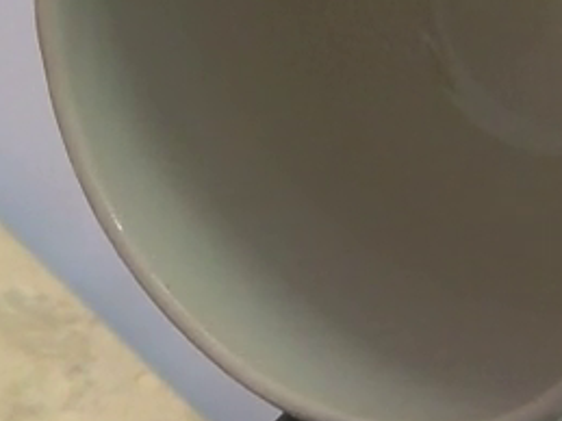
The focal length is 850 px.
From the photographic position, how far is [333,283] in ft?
0.400

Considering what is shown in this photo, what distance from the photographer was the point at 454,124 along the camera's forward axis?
0.431 ft

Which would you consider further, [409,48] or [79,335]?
[79,335]

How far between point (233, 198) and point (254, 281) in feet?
0.042

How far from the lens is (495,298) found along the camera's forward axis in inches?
4.53

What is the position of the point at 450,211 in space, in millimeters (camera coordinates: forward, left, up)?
(127, -26, 0)

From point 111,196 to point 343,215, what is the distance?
33mm

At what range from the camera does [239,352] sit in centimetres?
11.2

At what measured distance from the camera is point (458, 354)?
109mm

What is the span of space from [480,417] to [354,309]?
1.17 inches

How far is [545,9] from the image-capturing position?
123mm

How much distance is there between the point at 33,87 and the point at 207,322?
73.9 cm

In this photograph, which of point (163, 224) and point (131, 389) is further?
point (131, 389)

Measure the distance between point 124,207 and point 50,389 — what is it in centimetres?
59.6

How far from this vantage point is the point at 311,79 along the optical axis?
130 millimetres

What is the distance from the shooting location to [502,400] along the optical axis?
9.5cm

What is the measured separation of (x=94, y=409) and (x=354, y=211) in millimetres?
607

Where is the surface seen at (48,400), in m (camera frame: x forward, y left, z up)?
(0.665, 0.170, -0.143)

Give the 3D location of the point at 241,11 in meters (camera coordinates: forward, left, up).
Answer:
(0.124, 0.005, 0.028)

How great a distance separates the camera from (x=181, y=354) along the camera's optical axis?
0.822 meters
